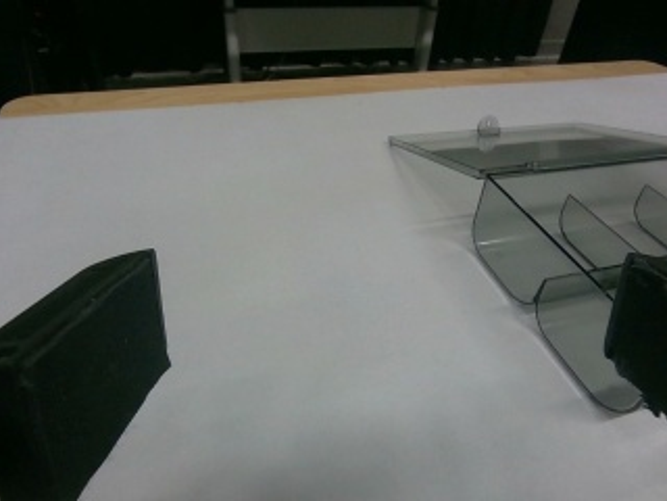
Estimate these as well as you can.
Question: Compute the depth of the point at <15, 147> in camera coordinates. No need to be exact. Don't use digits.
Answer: thirty-two centimetres

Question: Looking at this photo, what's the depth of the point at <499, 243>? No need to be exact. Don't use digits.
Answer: twenty-three centimetres

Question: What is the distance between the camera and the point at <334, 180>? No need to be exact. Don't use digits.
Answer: thirty centimetres

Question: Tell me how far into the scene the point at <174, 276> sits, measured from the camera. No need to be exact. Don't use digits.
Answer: twenty-three centimetres

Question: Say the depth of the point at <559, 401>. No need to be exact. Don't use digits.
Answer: eighteen centimetres

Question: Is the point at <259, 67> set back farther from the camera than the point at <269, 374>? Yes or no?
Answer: yes

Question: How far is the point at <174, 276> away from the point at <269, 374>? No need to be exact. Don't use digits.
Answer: eight centimetres

